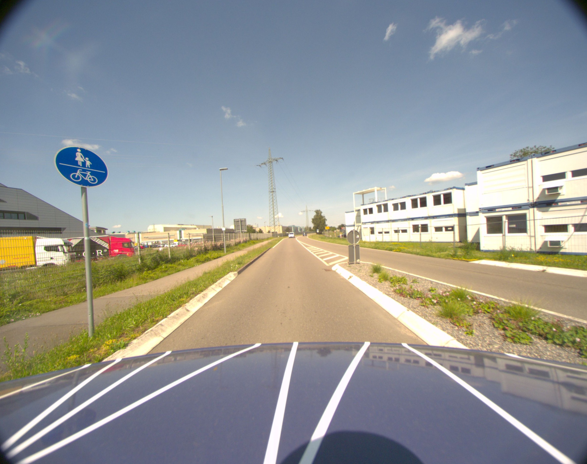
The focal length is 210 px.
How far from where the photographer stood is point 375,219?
96.1ft

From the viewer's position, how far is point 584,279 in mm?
5750

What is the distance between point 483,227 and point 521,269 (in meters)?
8.26

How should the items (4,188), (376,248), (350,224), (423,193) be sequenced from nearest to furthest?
(376,248) < (423,193) < (350,224) < (4,188)

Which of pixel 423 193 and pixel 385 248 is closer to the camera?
pixel 385 248

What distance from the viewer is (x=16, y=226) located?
54.8m

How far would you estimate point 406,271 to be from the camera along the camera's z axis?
26.9 ft

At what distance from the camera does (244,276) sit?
8.58m

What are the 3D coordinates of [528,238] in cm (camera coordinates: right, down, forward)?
(1361, 42, 1208)

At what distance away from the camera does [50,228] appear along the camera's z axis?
61.7m

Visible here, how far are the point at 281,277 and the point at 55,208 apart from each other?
89015 millimetres

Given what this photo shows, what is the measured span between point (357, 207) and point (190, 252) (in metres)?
29.1

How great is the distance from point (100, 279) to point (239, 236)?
21972mm

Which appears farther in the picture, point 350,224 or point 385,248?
point 350,224

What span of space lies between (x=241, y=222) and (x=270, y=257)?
76.4 feet

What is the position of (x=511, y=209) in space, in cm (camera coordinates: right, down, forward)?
(1312, -135, 1260)

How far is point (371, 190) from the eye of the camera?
3573cm

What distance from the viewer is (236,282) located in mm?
7621

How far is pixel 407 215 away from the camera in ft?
82.9

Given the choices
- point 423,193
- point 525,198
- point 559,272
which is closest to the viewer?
point 559,272

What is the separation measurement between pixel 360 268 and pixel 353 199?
101 feet

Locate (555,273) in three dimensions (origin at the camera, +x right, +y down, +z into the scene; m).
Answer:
(8.06, 1.27, 6.39)

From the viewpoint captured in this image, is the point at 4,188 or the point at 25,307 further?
the point at 4,188
